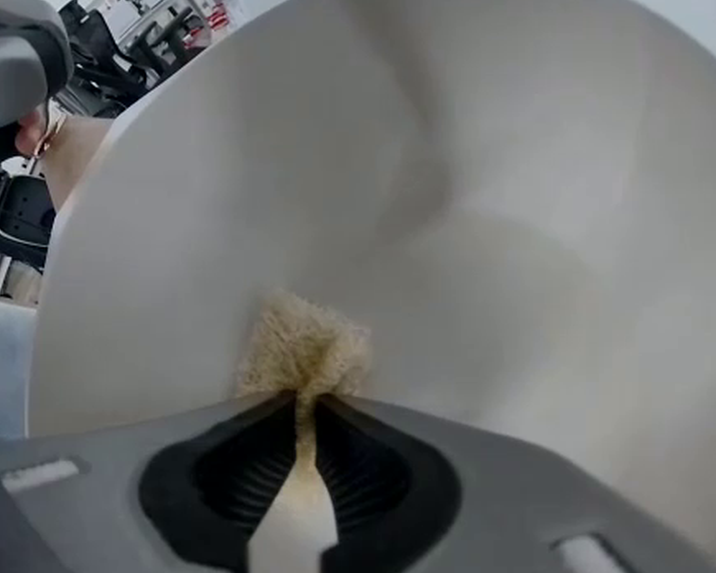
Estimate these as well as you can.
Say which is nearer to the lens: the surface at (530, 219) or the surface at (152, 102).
the surface at (152, 102)
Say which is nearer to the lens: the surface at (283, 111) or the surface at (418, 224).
the surface at (283, 111)
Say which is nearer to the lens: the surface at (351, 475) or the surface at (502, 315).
the surface at (351, 475)
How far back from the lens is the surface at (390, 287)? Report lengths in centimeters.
12.1 cm
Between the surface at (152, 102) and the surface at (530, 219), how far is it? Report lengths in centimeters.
17.3 cm
